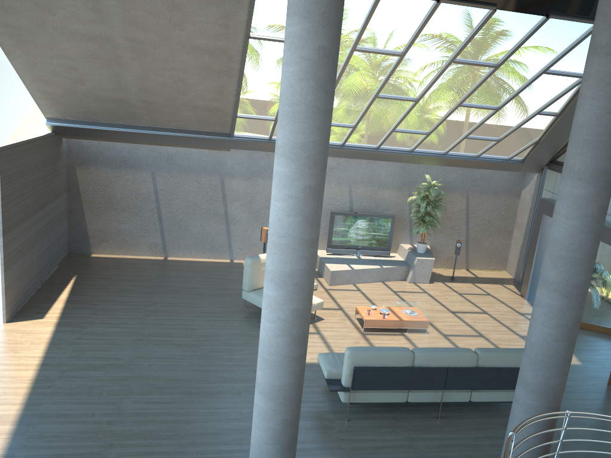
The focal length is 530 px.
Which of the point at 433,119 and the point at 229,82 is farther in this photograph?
the point at 433,119

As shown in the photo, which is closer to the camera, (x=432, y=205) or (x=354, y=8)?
(x=354, y=8)

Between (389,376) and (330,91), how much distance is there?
165 inches

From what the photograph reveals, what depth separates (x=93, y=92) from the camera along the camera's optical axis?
9.04 metres

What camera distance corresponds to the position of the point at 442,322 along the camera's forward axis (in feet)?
33.0

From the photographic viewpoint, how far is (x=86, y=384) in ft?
22.6

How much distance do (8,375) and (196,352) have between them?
8.14 ft

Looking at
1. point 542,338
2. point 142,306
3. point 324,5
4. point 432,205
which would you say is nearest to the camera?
point 324,5

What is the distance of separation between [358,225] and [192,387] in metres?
6.43

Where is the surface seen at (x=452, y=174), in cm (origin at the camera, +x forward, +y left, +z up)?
(1295, -360, 134)

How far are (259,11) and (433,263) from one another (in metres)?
7.33

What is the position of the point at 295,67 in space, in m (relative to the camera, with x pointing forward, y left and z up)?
(3.49, 0.06, 1.07)

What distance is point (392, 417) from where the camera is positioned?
22.5 ft

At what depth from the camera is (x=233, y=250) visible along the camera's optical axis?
12.5m

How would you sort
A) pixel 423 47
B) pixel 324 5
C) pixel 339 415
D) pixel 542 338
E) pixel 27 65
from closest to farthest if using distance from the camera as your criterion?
pixel 324 5 < pixel 542 338 < pixel 339 415 < pixel 423 47 < pixel 27 65

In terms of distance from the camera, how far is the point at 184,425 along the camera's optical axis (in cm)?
625

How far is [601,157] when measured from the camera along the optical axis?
400cm

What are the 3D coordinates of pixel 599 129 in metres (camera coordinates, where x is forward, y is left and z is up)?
(3.97, -2.20, 0.75)

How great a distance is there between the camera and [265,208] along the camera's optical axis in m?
12.4

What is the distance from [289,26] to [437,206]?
933 cm

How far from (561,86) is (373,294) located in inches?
208

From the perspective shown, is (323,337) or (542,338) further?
(323,337)

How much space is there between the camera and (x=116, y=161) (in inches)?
455
